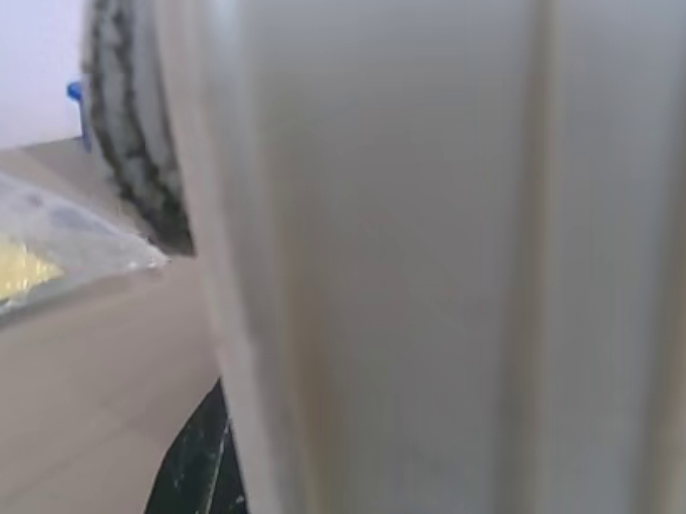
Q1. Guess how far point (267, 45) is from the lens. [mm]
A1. The depth is 66 millimeters.

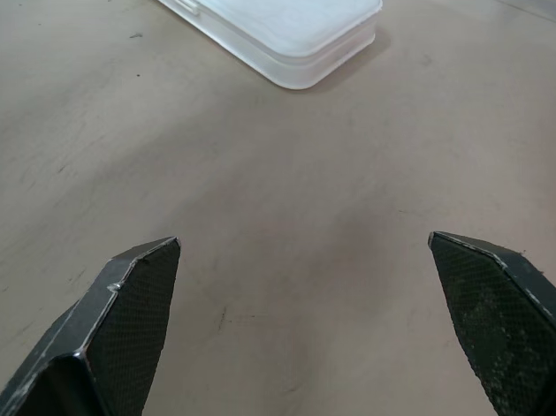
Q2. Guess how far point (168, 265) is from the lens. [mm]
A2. The depth is 92 millimeters.

